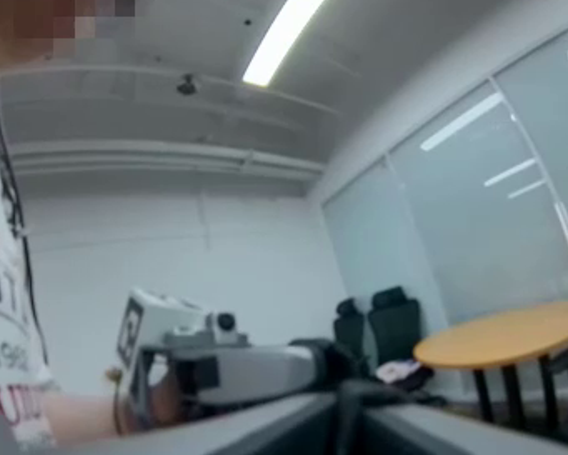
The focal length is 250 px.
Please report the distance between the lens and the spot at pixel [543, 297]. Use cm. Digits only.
101
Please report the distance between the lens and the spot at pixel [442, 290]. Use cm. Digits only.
167
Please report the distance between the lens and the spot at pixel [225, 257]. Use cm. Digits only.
252
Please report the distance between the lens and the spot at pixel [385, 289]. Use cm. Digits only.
220
